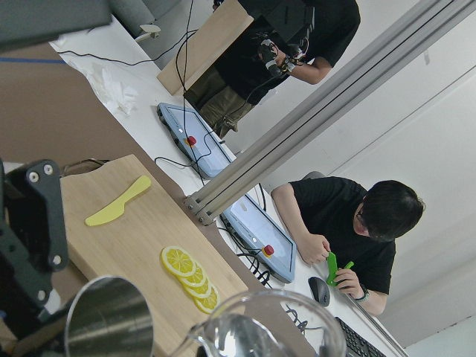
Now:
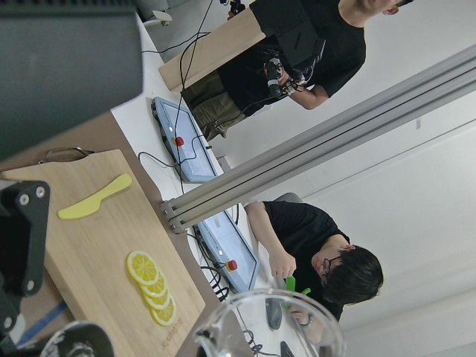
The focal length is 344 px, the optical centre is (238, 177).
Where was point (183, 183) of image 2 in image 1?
[203, 180]
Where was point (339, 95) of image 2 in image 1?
[342, 61]
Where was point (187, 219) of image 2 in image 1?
[213, 209]
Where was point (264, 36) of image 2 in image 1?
[252, 19]
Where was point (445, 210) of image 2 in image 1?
out of view
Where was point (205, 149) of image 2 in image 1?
[219, 144]
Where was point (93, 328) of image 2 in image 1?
[121, 286]
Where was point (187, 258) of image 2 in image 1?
[221, 247]
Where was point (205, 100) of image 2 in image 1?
[209, 98]
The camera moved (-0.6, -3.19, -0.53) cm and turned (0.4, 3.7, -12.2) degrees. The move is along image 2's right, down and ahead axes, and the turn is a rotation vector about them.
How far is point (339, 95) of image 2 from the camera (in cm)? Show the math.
In image 1: (342, 61)
Lens distortion: small
With the camera's turn undone = (342, 61) rotated by (-0.4, -3.7, 12.2) degrees = (339, 88)
Parallax in y = 88 - 95 = -7 px, too small to triangulate
Depth by eye ≈ 237.4 cm
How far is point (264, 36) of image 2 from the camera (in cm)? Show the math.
In image 1: (252, 19)
Lens distortion: small
With the camera's turn undone = (252, 19) rotated by (-0.4, -3.7, 12.2) degrees = (263, 27)
Parallax in y = 27 - 36 = -9 px, too small to triangulate
Depth by eye ≈ 120.6 cm
